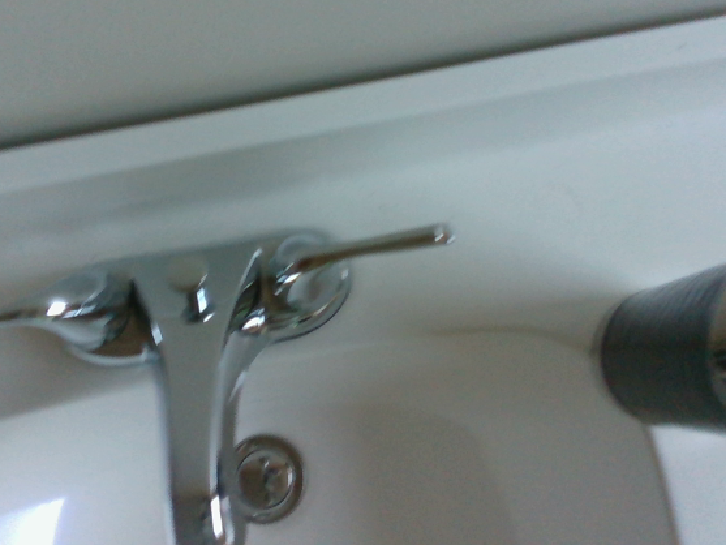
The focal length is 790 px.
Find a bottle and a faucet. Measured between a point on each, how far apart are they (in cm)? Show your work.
Bottle: pixel (670, 347), depth ≈ 29.2 cm
Faucet: pixel (198, 337), depth ≈ 34.3 cm
Offset across the image ≈ 18.0 cm
Depth offset = 34.3 - 29.2 = 5.1 cm
Total distance = √(offset across the image² + depth offset²) = √(18.0² + 5.1²) = 18.7 cm
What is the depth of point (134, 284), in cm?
36.4
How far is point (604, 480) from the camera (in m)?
0.37
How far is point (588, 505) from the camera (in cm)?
36.7
